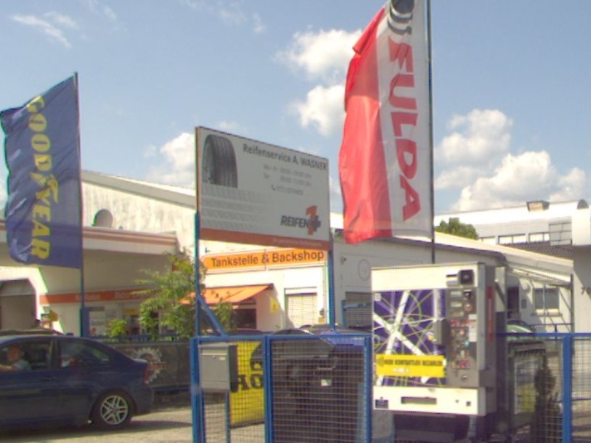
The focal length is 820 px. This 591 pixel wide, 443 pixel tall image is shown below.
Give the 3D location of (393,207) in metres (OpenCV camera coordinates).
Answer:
(1.29, -0.19, 10.77)

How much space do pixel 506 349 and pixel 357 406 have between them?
1.70 meters

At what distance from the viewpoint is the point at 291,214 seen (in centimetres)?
890

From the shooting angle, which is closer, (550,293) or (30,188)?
(30,188)

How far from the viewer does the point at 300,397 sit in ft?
22.9

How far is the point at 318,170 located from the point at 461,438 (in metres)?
4.20

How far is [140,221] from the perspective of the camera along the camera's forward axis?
35.5 metres

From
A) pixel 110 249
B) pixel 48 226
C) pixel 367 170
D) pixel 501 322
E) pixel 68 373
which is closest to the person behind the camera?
pixel 501 322

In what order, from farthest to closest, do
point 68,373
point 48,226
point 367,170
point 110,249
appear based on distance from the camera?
point 110,249, point 48,226, point 68,373, point 367,170

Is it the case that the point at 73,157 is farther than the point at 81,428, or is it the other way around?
the point at 73,157

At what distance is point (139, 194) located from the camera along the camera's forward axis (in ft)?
117

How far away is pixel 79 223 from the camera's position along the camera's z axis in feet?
54.2

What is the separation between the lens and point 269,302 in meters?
30.4

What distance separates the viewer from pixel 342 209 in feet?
36.1

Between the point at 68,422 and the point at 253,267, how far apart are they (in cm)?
1892

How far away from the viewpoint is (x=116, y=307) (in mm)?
36177

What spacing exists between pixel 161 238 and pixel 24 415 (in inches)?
855

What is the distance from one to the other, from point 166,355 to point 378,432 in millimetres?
10693

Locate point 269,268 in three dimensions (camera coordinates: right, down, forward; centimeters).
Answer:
(-87, 163, 3045)

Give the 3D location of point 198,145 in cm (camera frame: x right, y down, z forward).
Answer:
(-85, -65, 798)

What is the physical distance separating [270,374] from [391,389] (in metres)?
1.50

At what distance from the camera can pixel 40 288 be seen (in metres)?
40.0

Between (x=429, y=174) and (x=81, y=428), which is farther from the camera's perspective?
(x=81, y=428)
